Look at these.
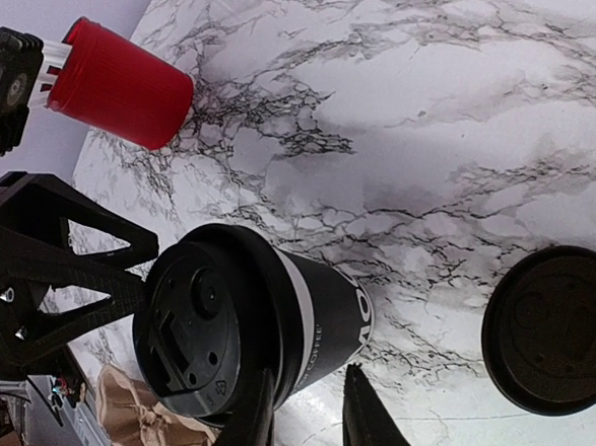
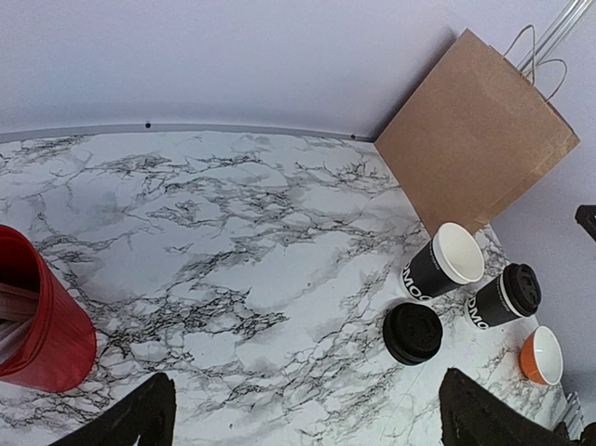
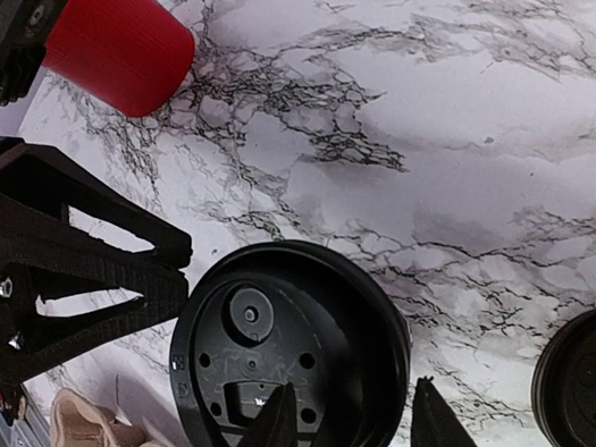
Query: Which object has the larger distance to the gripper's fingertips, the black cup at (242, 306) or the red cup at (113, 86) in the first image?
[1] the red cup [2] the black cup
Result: [1] the red cup
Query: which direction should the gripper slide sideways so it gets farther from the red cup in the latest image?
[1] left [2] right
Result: [2] right
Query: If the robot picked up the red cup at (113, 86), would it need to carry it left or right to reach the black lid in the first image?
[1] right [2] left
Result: [1] right
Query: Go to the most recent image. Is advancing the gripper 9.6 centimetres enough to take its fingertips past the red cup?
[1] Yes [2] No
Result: [2] No
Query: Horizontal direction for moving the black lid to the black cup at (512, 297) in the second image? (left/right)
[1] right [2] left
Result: [1] right
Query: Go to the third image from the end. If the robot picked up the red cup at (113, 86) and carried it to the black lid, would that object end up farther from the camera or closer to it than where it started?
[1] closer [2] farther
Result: [1] closer
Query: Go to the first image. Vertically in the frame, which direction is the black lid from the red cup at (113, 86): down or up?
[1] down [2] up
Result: [1] down
